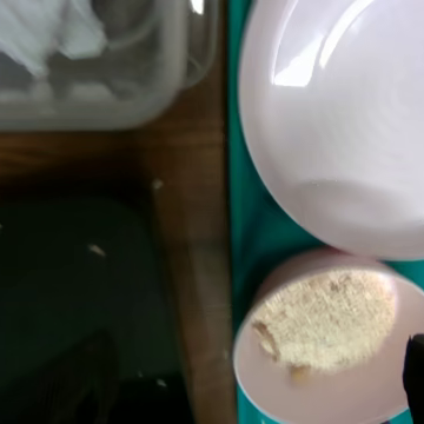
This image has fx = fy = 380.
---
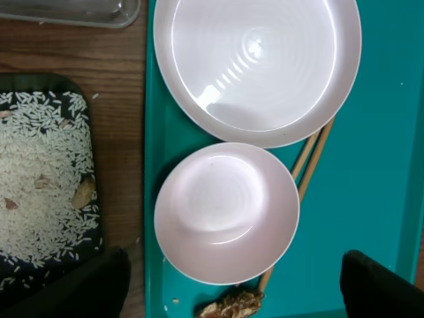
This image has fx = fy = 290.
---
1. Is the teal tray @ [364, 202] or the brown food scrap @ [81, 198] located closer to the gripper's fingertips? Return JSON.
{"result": "brown food scrap"}
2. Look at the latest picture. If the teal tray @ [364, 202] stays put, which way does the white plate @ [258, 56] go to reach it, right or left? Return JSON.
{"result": "right"}
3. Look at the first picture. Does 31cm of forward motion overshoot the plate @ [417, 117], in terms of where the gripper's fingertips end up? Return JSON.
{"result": true}
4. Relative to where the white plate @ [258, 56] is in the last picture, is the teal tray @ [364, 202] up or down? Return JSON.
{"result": "down"}
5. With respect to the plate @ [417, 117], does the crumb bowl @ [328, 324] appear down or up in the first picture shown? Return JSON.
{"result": "down"}
